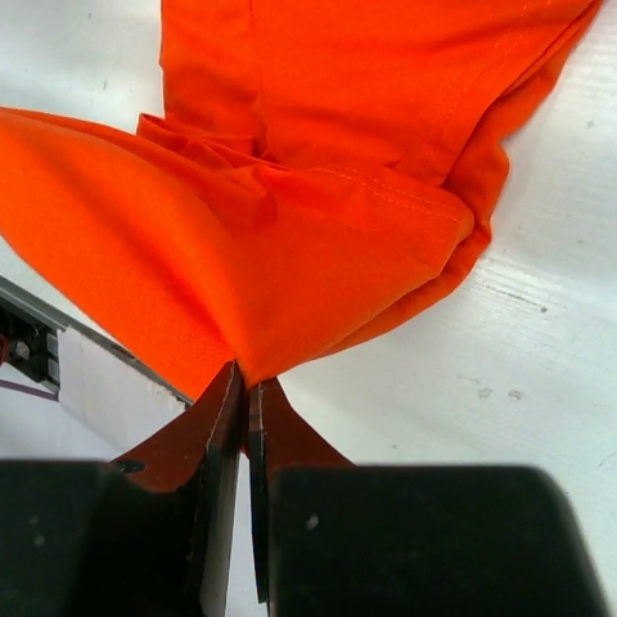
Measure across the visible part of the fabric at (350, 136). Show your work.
Real span ≈ 23.1 cm
Edges: (27, 262), (567, 53)
Span in the image = √((567 - 27)² + (262 - 53)²) = 579 px
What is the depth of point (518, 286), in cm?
24.3
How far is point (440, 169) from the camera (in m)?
0.240
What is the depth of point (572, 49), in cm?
20.4
